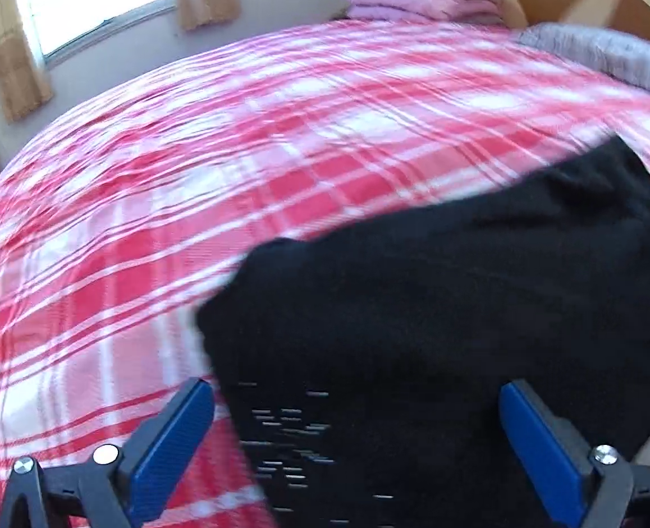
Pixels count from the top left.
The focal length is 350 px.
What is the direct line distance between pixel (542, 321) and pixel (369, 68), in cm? 50.5 centimetres
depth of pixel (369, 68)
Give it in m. 0.489 metres
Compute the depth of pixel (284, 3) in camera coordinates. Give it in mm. 1734 millimetres
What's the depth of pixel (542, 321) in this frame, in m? 0.115 metres
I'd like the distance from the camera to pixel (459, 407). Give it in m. 0.104 metres
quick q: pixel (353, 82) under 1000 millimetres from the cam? yes
